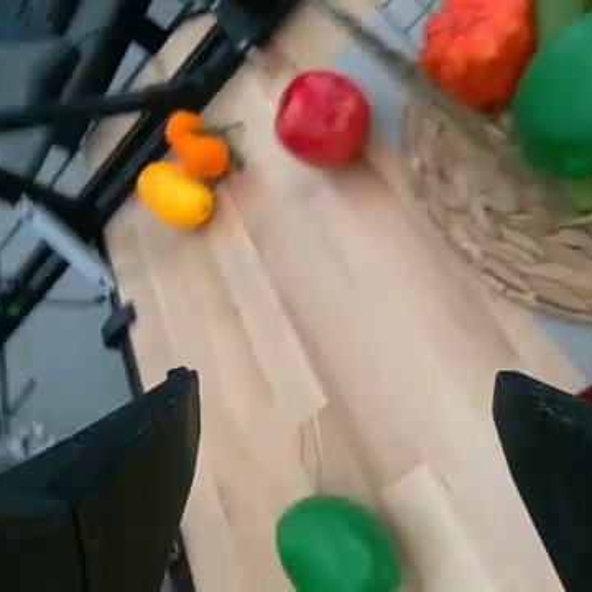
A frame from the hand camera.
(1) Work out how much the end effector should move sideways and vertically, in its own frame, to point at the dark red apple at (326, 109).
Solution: right 0.6 centimetres, up 5.0 centimetres
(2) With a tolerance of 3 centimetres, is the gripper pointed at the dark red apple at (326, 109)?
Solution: no
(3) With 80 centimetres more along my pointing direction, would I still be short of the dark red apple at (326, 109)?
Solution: no
